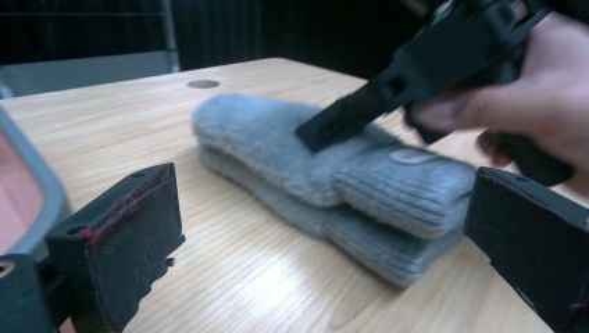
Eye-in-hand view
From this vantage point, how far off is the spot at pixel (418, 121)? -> Somewhere near 15.9 centimeters.
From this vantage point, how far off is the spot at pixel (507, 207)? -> Somewhere near 7.7 centimeters.
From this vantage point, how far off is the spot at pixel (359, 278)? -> Somewhere near 17.5 centimeters.
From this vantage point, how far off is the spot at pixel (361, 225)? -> Somewhere near 17.8 centimeters.
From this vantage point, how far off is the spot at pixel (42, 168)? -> Somewhere near 9.6 centimeters.
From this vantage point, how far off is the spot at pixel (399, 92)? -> Somewhere near 14.9 centimeters.
